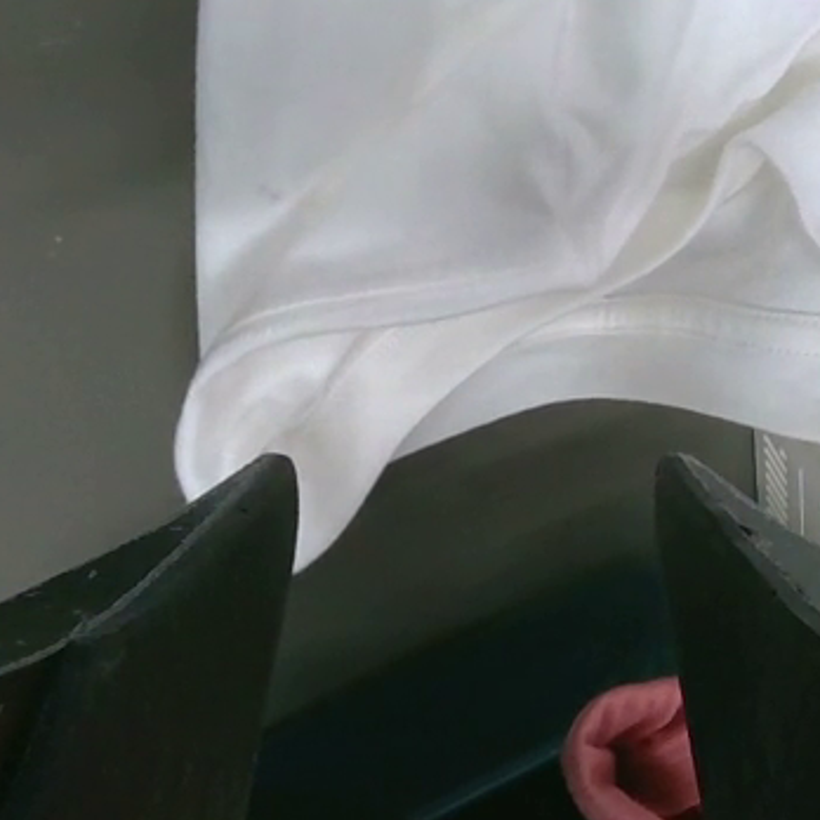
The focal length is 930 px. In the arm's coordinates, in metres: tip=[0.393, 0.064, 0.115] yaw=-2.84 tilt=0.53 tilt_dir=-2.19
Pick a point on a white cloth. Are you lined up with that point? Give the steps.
White cloth: at (616, 88)
Where the gripper would land: (371, 325)
Offset right in the image ~ 0.049 m
Offset up in the image ~ 0.044 m
Image right, in the arm's axes = (cos(yaw), sin(yaw)) = (cos(-2.84), sin(-2.84)) = (-0.955, -0.297)
Image up, in the arm's axes = (-sin(yaw), cos(yaw)) = (0.297, -0.955)
Move = offset right * image right + offset up * image up = 0.049 * (-0.955, -0.297) + 0.044 * (0.297, -0.955) = (-0.034, -0.057) m
Target = tip + move = (0.393, 0.064) + (-0.034, -0.057) = (0.359, 0.007) m
Distance to move = sqrt((-0.034)**2 + (-0.057)**2) = 0.066 m
Lined up (within 0.02 m)? 0.066 >= 0.02, so no
